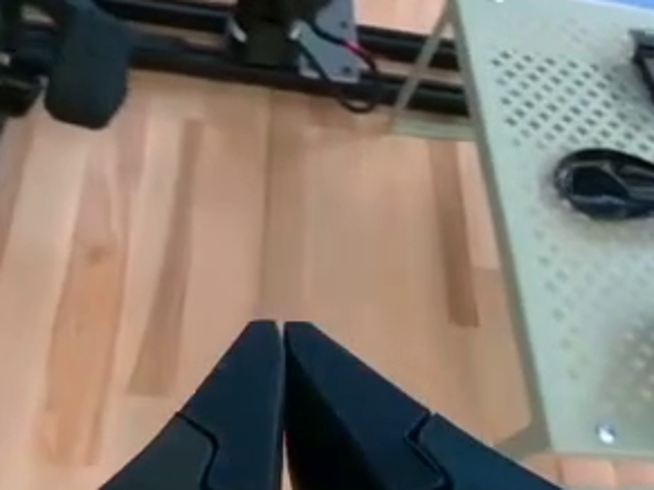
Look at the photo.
Between the spot at <347, 270> and the spot at <151, 383>, the one that lies farther from the camera is the spot at <347, 270>.
Along the camera's viewing axis, the spot at <437, 275> is 577 millimeters out.
In camera coordinates, the spot at <551, 59> has a depth of 499 millimeters.
